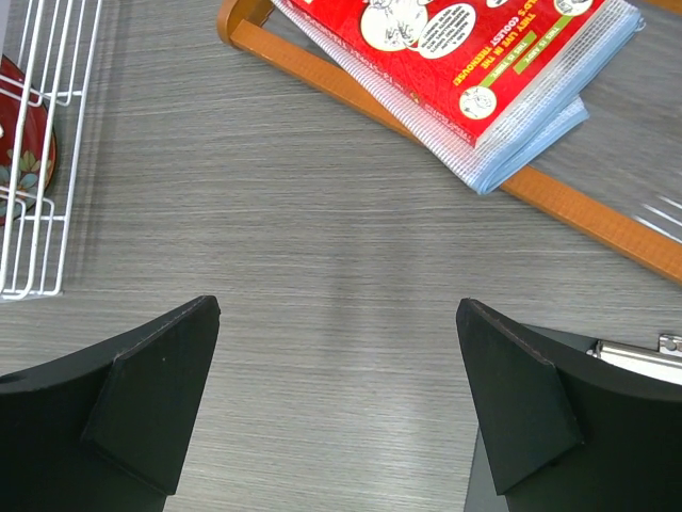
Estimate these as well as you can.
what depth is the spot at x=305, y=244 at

About 32.1 centimeters.

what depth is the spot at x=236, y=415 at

About 31.4 centimeters.

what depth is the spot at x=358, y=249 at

About 31.3 centimeters.

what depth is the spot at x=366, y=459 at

About 29.2 centimeters.

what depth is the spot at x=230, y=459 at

About 31.1 centimeters.

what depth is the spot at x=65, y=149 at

About 37.6 centimeters.

